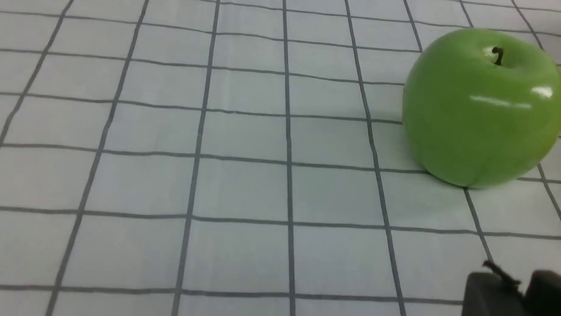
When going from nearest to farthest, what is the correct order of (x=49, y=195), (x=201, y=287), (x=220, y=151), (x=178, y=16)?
(x=201, y=287), (x=49, y=195), (x=220, y=151), (x=178, y=16)

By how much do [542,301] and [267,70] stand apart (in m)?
0.265

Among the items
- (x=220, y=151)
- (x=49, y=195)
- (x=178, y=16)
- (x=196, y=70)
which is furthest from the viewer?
(x=178, y=16)

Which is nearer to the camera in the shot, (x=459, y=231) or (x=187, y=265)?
(x=187, y=265)

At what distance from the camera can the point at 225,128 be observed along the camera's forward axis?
304 mm

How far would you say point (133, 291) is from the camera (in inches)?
8.92

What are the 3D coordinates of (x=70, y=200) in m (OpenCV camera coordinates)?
(-0.096, 0.019, 0.256)

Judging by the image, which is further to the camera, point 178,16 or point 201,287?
point 178,16

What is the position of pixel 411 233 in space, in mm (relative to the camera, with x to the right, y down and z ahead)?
(64, 37, 265)

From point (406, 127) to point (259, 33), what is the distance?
0.451 feet

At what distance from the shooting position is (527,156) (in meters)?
0.258

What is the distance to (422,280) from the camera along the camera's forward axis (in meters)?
0.246

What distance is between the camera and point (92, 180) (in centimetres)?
26.5

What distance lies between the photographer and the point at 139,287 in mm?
228

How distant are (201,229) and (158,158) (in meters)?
0.050

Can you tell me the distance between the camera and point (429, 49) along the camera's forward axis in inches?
10.82

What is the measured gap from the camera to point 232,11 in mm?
391

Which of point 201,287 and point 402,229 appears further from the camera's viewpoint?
point 402,229

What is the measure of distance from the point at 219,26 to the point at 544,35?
249mm

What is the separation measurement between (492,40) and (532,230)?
9.8 centimetres

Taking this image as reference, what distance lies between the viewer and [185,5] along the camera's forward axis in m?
0.389

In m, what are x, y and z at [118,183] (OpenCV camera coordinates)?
(-0.077, 0.012, 0.266)

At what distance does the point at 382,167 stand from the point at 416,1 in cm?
19.6
